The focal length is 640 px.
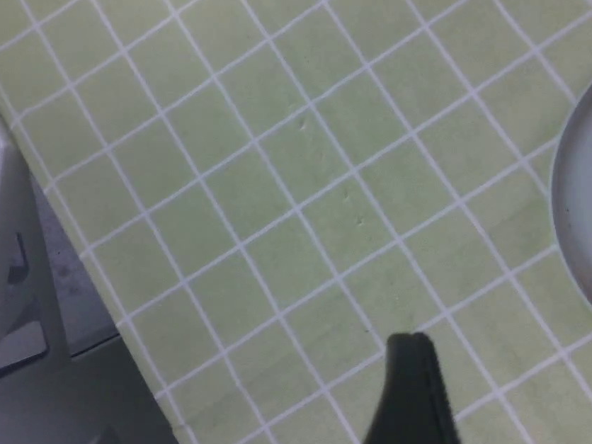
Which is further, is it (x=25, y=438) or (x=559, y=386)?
(x=25, y=438)

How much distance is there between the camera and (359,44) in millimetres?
377

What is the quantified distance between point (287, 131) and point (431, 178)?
88mm

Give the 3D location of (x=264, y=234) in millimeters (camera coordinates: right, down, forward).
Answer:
(-18, 7, 373)

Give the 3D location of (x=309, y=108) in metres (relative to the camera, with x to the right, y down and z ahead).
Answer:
(0.008, -0.067, 0.377)

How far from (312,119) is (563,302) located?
17.1 centimetres

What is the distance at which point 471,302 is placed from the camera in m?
0.346

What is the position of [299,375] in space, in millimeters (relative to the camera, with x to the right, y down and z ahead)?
(2, 86, 359)

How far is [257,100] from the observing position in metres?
0.384

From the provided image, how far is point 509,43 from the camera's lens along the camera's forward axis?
1.182 ft

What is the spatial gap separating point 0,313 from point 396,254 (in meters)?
0.269

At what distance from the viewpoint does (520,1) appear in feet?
1.187

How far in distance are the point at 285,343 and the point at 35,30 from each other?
0.256m

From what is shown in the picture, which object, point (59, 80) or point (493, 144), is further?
point (59, 80)

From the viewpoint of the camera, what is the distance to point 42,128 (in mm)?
408

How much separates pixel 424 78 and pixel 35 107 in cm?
24.2

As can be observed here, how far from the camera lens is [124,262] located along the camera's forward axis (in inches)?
15.21

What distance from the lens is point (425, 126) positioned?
0.363m

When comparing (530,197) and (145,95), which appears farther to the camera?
(145,95)

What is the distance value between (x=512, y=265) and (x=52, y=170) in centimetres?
27.9

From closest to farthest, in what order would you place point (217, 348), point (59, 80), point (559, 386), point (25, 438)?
point (559, 386)
point (217, 348)
point (59, 80)
point (25, 438)

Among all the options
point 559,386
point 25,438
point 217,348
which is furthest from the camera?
point 25,438

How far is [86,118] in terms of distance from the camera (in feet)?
1.323
